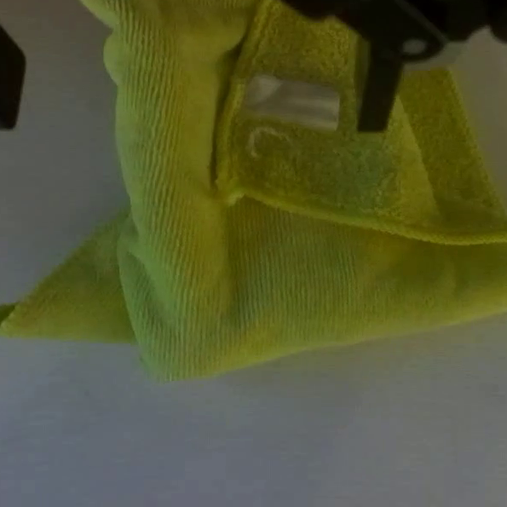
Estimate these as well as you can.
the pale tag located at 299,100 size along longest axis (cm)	4.0
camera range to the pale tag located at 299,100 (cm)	26.7
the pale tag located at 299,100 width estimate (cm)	1.9
